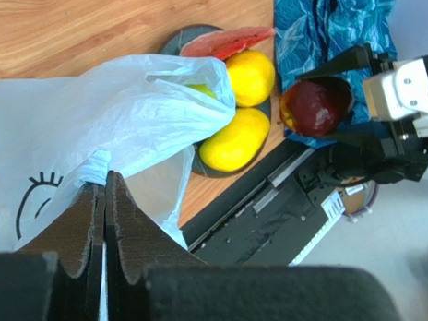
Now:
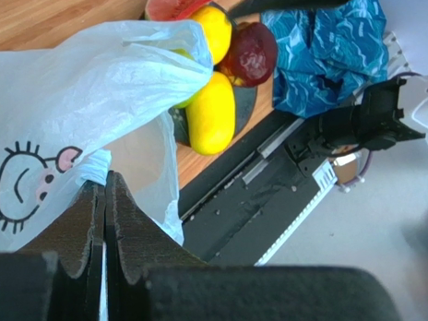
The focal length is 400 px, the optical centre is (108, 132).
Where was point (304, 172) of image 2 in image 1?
[313, 201]
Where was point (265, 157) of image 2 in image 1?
[275, 186]
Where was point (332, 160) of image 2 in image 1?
[341, 191]
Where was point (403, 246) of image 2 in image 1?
[408, 277]
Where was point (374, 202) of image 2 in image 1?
[380, 232]
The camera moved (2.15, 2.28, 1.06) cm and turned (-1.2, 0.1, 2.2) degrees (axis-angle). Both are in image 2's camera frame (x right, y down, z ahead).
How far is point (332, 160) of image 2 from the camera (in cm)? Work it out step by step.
Match in image 1: (341, 191)
Lens distortion: small
Corrected for the turn = (341, 191) rotated by (1.2, -0.1, -2.2) degrees = (341, 173)
Disparity in y = 173 - 160 = 13 px
Pixels from centre = 173 - 132 = 41 px
Depth = (focal length * move down - pixels from centre * move ahead) / disparity = (400 * 2.28 - 41 * 1.06) / 13 = (912 - 43.46) / 13 = 868.54 / 13 = 66.8 cm
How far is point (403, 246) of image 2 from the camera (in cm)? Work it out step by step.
Match in image 1: (408, 277)
Lens distortion: too large to triangulate
Estimated depth: about 71.7 cm
